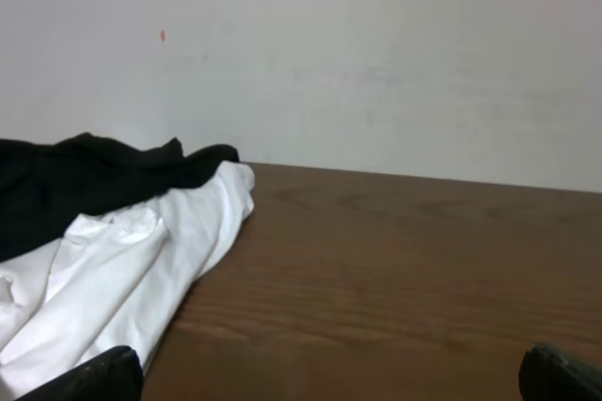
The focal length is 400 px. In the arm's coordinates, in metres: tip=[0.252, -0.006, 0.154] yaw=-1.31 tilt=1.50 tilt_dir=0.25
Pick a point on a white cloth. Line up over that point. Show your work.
White cloth: pixel (34, 312)
Going straight down, the gripper lands: below the picture
Offset right in the picture ≈ -0.189 m
Offset up in the picture ≈ 0.141 m
Picture right, in the arm's axes = (cos(yaw), sin(yaw)) = (cos(-1.31), sin(-1.31)) = (0.258, -0.966)
Picture up, in the arm's axes = (-sin(yaw), cos(yaw)) = (0.966, 0.258)
Move = offset right × picture right + offset up × picture up = -0.189 × (0.258, -0.966) + 0.141 × (0.966, 0.258) = (0.087, 0.219) m
New position = tip + move = (0.252, -0.006) + (0.087, 0.219) = (0.339, 0.213) m
Length of the move = √(0.087² + 0.219²) = 0.236 m
Lined up already (within 0.02 m)? 0.236 ≥ 0.02, so no
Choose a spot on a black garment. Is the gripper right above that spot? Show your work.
Black garment: pixel (14, 186)
Going straight down, the gripper lands: below the picture
Offset right in the picture ≈ -0.293 m
Offset up in the picture ≈ 0.282 m
Picture right, in the arm's axes = (cos(yaw), sin(yaw)) = (cos(-1.31), sin(-1.31)) = (0.258, -0.966)
Picture up, in the arm's axes = (-sin(yaw), cos(yaw)) = (0.966, 0.258)
Move = offset right × picture right + offset up × picture up = -0.293 × (0.258, -0.966) + 0.282 × (0.966, 0.258) = (0.197, 0.356) m
New position = tip + move = (0.252, -0.006) + (0.197, 0.356) = (0.449, 0.350) m
Length of the move = √(0.197² + 0.356²) = 0.407 m
Lined up (within 0.02 m)? 0.407 ≥ 0.02, so no
